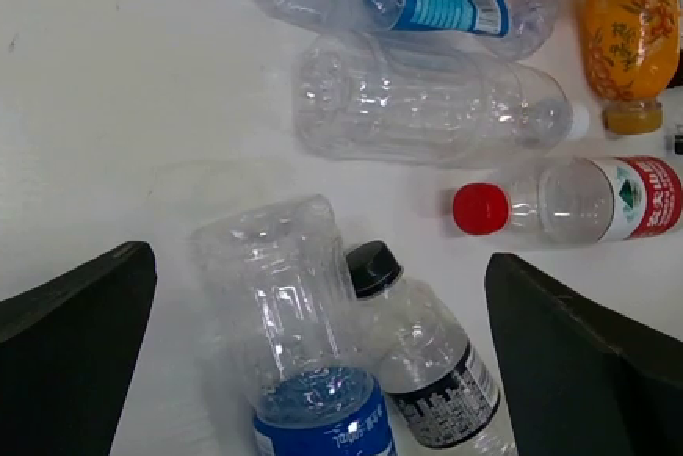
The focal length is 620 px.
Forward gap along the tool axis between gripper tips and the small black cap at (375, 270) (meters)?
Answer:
0.088 meters along the approach axis.
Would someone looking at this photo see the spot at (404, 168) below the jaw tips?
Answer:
No.
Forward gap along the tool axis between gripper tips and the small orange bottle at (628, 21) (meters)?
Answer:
0.303 meters along the approach axis.
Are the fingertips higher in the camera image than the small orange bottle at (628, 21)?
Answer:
No.
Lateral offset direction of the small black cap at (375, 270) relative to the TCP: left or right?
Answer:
Right, that's it.
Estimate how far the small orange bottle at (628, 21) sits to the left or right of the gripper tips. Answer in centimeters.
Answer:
Roughly 21.5 centimeters right for the small orange bottle at (628, 21).
